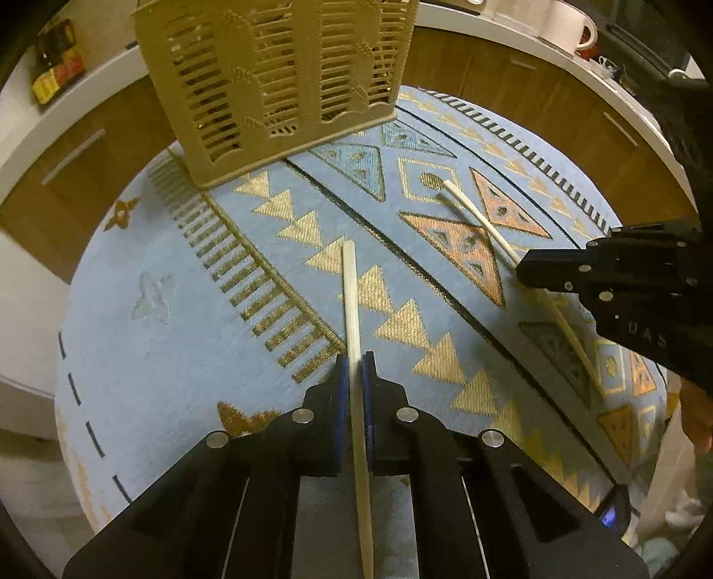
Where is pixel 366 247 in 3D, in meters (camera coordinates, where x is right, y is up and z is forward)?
(0.006, 0.028, 0.158)

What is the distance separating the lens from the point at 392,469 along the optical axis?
0.066 meters

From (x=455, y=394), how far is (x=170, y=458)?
0.526 ft

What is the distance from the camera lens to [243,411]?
0.119 meters

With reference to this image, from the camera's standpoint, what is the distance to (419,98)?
0.234 metres

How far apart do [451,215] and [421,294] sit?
65mm

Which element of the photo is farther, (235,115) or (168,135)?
(168,135)

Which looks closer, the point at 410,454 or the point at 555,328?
the point at 410,454

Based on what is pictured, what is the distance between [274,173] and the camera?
177mm

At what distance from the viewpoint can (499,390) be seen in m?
0.131

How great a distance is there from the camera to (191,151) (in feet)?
0.451

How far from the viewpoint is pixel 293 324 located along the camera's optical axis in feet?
0.452

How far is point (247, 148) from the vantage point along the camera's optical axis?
0.160 meters

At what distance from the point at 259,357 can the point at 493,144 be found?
27.0cm

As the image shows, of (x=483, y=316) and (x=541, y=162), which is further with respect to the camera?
(x=541, y=162)

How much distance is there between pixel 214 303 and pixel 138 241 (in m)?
0.092

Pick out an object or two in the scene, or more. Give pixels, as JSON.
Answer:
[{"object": "white mug", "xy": [568, 26]}, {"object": "white countertop", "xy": [512, 35]}]

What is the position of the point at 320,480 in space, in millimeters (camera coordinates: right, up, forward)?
(-18, -89, 110)
